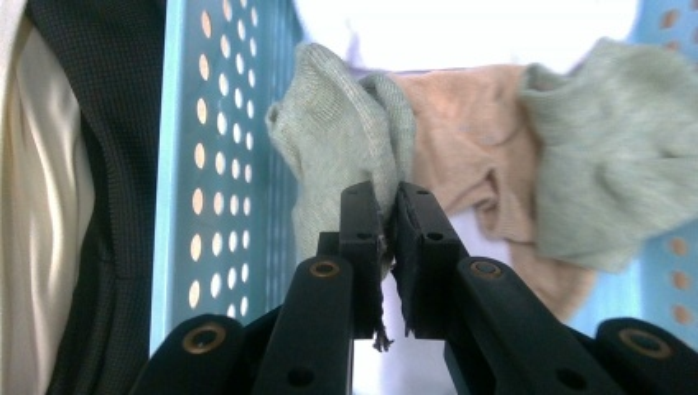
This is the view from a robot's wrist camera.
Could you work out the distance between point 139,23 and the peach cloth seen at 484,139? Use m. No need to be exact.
0.20 m
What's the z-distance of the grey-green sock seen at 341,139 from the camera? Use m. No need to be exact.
The depth is 0.13 m.
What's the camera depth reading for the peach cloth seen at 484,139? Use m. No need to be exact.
About 0.17 m from the camera.
